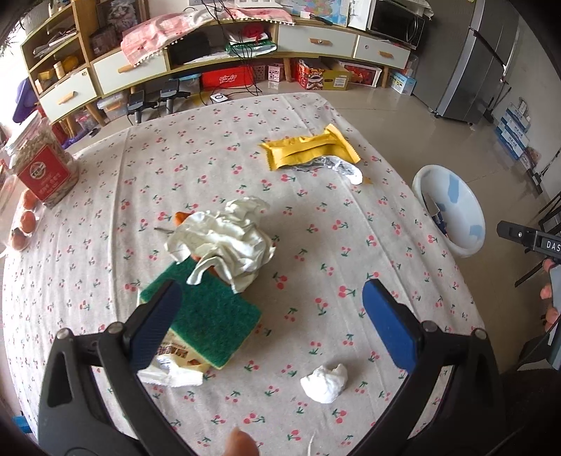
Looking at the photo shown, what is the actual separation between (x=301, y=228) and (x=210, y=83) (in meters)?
1.10

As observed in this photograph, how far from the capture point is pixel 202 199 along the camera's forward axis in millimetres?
246

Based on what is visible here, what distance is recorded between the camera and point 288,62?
955mm

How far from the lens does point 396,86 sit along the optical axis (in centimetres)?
121.5

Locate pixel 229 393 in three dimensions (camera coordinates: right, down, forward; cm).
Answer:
(-3.7, 15.3, 14.3)

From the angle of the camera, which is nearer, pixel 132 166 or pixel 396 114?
pixel 132 166

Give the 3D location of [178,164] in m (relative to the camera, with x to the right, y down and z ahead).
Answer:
(-0.127, -0.077, 0.271)

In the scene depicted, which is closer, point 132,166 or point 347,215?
point 347,215

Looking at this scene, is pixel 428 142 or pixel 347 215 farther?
pixel 428 142

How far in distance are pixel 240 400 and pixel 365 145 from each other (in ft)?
1.26

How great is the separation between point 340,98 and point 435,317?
3.845ft

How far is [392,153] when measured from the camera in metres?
0.80

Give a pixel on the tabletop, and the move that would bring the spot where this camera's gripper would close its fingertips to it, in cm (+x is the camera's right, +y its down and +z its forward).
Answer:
(316, 116), offset (7.8, -21.7, 20.9)

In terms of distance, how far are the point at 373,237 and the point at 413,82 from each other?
1701mm

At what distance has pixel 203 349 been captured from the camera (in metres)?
0.13

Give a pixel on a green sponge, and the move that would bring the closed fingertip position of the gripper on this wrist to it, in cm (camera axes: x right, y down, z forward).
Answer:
(210, 316), offset (-4.6, 3.8, 1.8)

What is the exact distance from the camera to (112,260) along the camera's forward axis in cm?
19.3

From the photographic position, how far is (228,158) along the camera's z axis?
0.918 feet

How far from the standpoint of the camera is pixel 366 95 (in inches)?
42.68

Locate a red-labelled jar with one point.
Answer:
[42,172]
